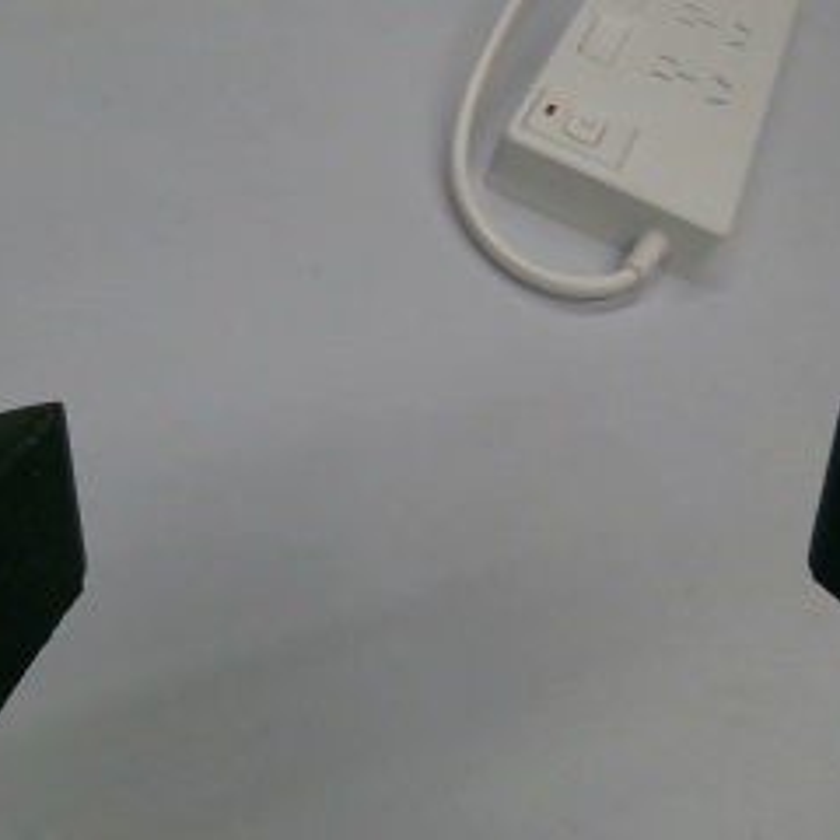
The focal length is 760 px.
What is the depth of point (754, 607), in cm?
21.7
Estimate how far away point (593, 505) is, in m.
0.225
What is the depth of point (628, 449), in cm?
23.7
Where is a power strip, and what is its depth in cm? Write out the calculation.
Location: (635, 127)
Endpoints: (541, 74), (755, 139)
Size in the image = sqrt((755 - 541)^2 + (139 - 74)^2) = 224 px
True size: about 8.5 cm
Depth = focal length * true size / size in the image = 760 * 8.5 / 224 = 28.8 cm
